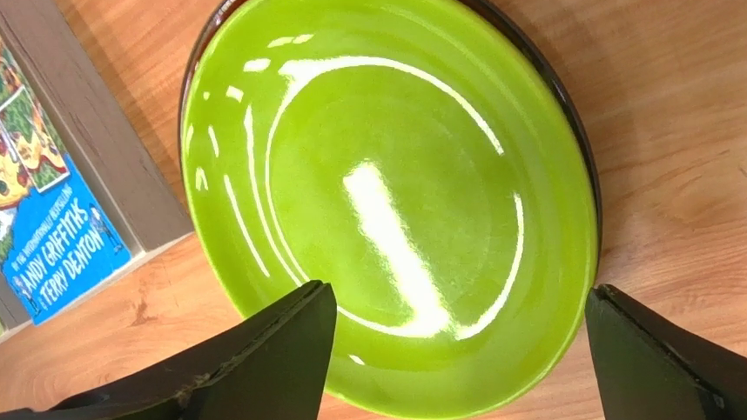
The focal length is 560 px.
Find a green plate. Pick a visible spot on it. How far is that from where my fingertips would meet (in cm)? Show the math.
Where the fingertips would meet: pixel (456, 293), depth ≈ 14.9 cm
Green plate: pixel (386, 175), depth ≈ 18.6 cm
Forward = object depth − fingertip depth = 18.6 − 14.9 = 3.7 cm
Right of the fingertips ≈ -2.3 cm
Down from the fingertips ≈ -3.5 cm
Straight-line distance = √(forward² + right² + down²) = √(3.7² + (-2.3)² + (-3.5)²) = 5.6 cm
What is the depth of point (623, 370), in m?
0.115
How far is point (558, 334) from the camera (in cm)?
16.9
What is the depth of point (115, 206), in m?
0.227
